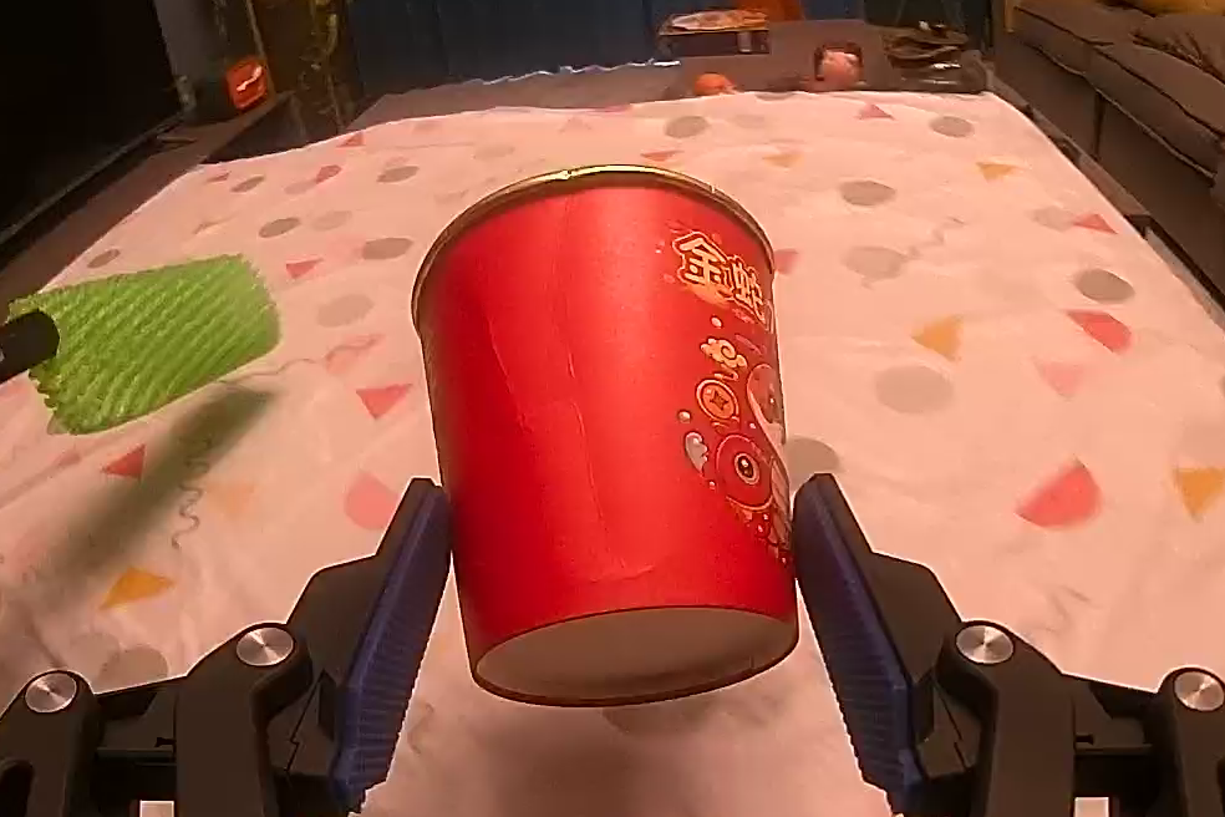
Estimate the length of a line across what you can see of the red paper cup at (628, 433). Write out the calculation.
Real size ≈ 5.6 cm
Edge pixels: (437, 447), (782, 422)
Apparent size = √((782 − 437)² + (447 − 422)²) = 346 px
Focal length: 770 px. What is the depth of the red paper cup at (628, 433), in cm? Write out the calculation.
Depth = focal length × real size ÷ apparent size = 770 × 5.6 ÷ 346 = 12.5 cm
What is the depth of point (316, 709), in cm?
6.7
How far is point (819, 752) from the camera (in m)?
0.17
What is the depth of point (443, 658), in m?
0.21
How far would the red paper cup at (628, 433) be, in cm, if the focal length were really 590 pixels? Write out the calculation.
Depth = focal length × real size ÷ apparent size = 590 × 5.6 ÷ 346 = 9.5 cm
